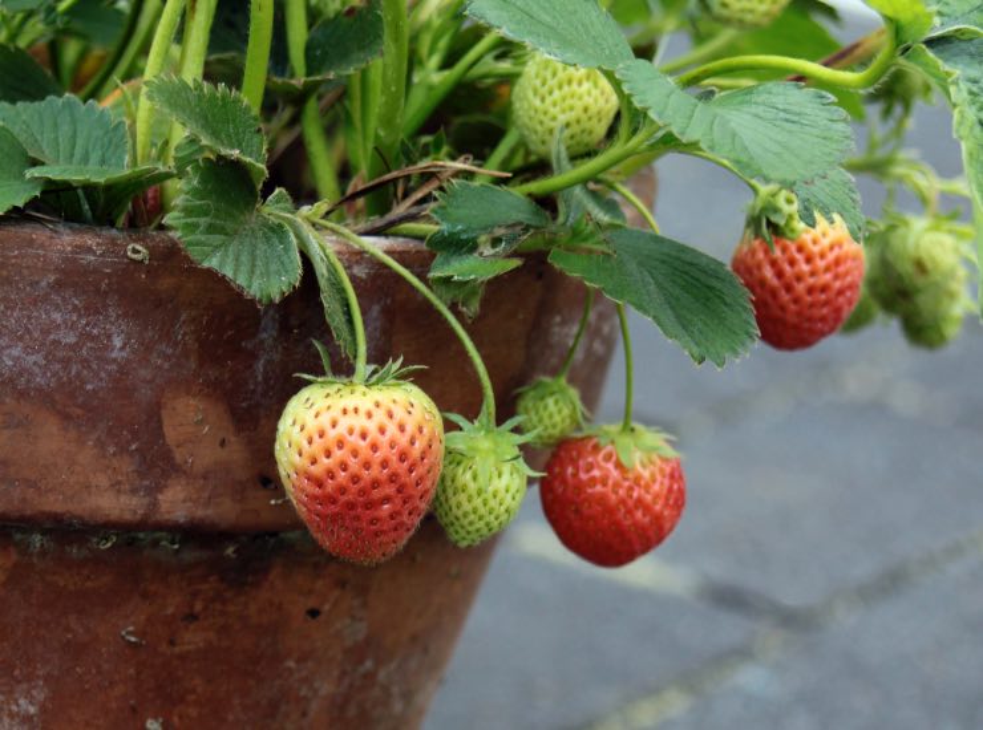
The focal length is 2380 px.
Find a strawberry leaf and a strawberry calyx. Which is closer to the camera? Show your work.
Strawberry leaf: at (965, 104), depth: about 44.5 cm
Strawberry calyx: at (365, 377), depth: about 49.1 cm
Depths: 44.5 < 49.1
Closer: strawberry leaf
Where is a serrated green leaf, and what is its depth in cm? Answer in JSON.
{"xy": [751, 124], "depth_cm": 45.5}
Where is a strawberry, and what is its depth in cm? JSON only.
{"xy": [360, 462], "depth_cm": 48.3}
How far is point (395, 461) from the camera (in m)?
0.48
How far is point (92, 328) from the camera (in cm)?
49.4
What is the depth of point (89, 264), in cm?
49.1
